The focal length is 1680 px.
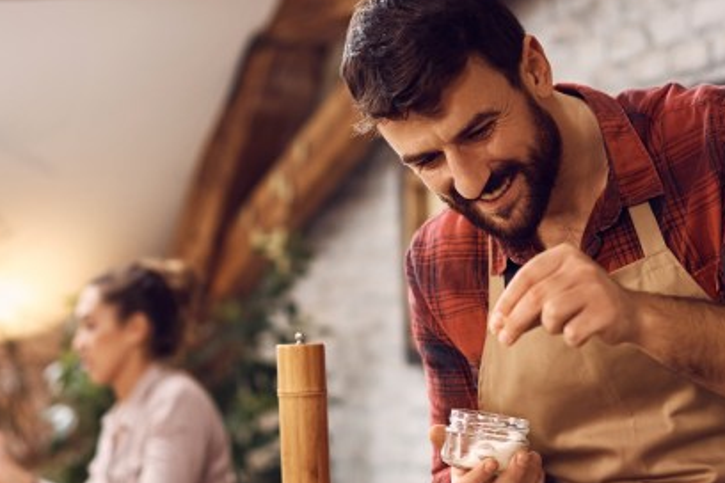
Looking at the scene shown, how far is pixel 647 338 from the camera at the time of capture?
1.76 m

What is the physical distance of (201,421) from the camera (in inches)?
160

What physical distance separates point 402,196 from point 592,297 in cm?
479

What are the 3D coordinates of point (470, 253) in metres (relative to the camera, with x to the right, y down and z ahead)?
(0.14, 0.02, 2.28)

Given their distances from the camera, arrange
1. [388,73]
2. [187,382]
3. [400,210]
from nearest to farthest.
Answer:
1. [388,73]
2. [187,382]
3. [400,210]

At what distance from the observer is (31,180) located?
694 centimetres

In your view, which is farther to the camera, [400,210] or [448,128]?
[400,210]

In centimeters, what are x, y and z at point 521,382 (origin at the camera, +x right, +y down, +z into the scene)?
(21, 19, 221)

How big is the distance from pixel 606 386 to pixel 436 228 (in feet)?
1.14

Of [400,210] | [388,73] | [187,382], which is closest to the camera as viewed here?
[388,73]

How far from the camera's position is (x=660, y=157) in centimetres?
214

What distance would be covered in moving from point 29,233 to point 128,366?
300 centimetres

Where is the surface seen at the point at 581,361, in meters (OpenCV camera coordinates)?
(0.28, 0.15, 2.16)

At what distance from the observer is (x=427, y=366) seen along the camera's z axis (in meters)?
2.37

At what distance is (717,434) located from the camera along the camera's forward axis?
6.85 feet

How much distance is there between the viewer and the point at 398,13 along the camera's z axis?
1958 mm

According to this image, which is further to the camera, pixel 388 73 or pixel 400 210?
pixel 400 210

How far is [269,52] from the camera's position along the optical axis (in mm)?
6821

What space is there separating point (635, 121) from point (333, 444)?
494cm

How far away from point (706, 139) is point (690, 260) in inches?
6.0

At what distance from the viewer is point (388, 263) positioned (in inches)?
262

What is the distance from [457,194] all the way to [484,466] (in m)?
0.34

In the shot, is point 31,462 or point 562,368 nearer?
point 562,368
